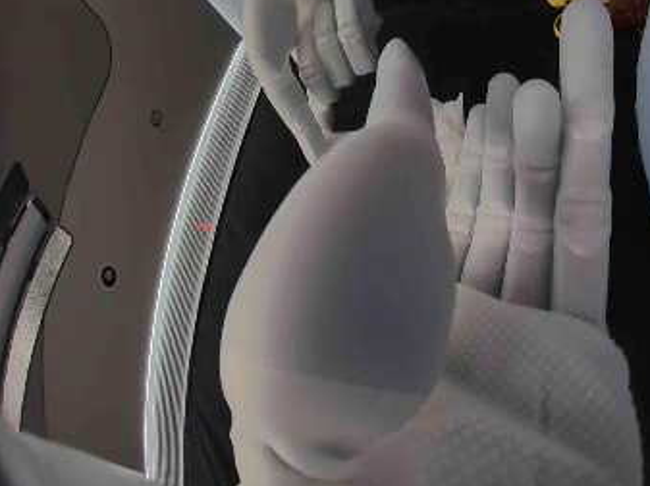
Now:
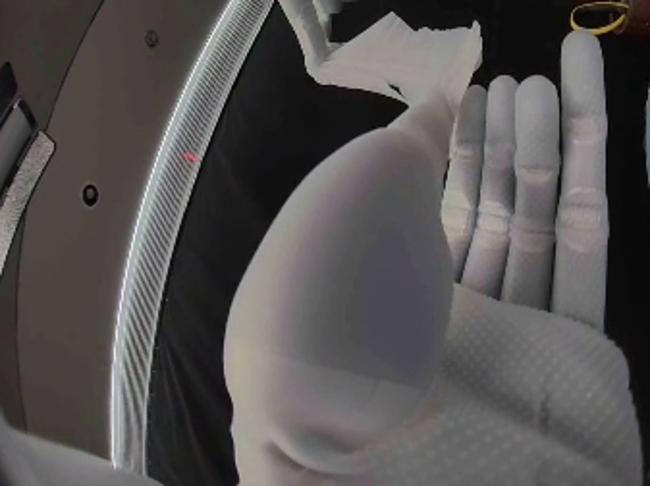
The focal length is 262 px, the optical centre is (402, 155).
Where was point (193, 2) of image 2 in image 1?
[193, 76]
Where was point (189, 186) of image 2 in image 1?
[207, 254]
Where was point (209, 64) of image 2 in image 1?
[214, 133]
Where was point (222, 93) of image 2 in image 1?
[230, 159]
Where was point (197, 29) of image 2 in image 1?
[199, 101]
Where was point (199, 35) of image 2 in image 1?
[202, 107]
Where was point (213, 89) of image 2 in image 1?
[220, 157]
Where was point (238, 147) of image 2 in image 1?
[250, 210]
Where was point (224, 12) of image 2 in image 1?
[223, 81]
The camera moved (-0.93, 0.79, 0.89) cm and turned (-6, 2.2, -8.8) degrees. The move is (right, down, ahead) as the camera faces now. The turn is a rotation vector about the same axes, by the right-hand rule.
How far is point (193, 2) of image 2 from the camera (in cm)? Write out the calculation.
Same point in image 1: (193, 76)
Lens distortion: too large to triangulate
Depth by eye ~ 90.5 cm
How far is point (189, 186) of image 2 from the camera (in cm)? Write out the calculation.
Same point in image 1: (207, 254)
Lens distortion: too large to triangulate
Depth by eye ~ 102.2 cm
